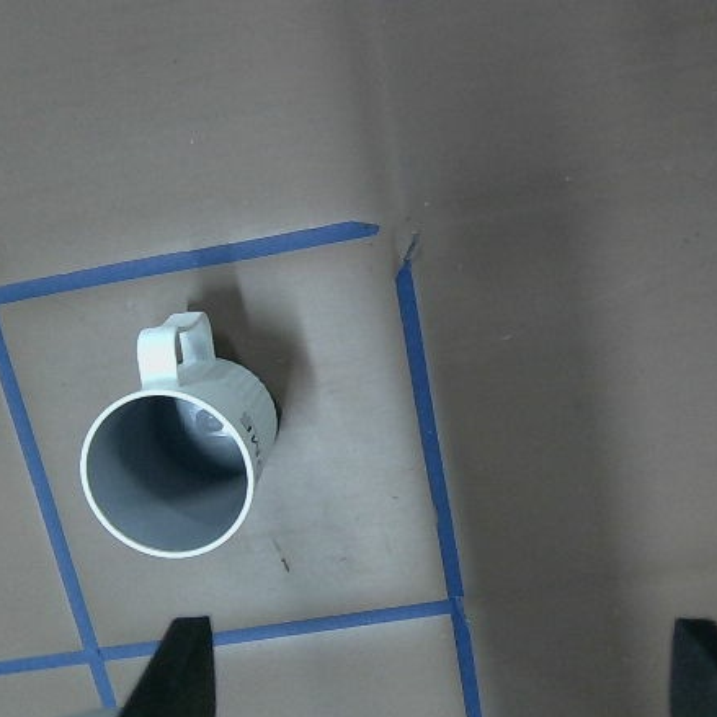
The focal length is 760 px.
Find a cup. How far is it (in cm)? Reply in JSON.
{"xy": [172, 458], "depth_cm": 44.6}
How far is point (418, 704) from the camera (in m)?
0.500
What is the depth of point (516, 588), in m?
0.475
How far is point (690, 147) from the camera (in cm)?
40.0
